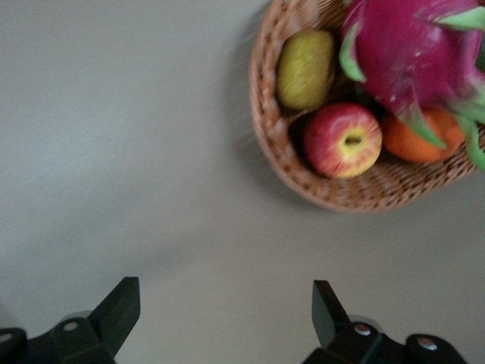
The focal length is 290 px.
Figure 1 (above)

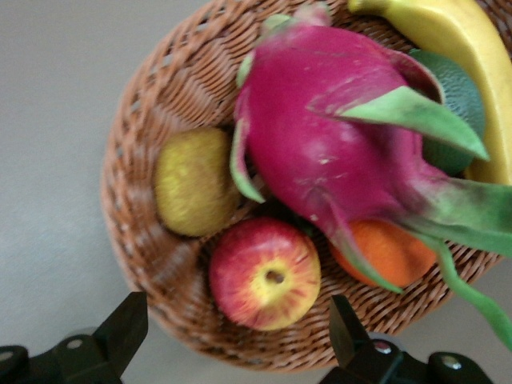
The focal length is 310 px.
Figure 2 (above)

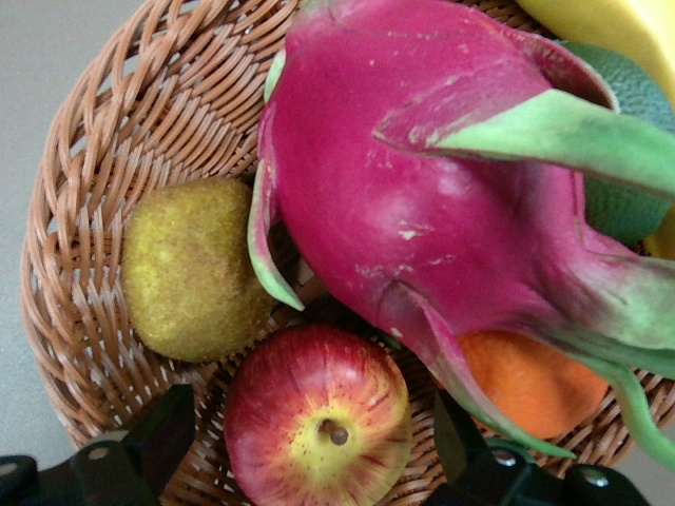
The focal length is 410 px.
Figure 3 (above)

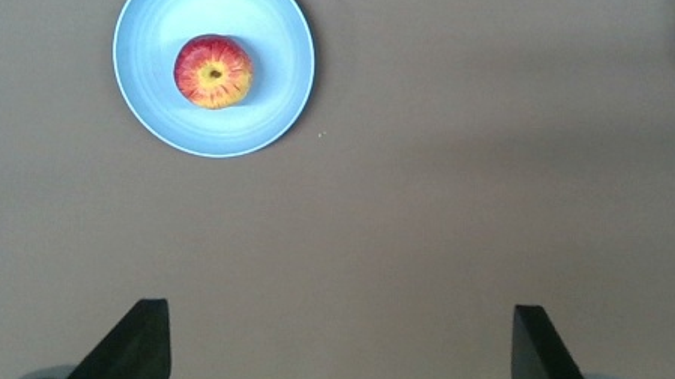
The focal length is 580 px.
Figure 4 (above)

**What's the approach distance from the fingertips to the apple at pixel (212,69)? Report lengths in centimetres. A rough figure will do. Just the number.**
38

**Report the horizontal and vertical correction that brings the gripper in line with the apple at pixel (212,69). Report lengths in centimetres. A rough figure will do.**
14 left and 7 up

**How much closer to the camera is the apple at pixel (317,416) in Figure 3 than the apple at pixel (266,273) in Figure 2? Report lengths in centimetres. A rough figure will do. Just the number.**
5

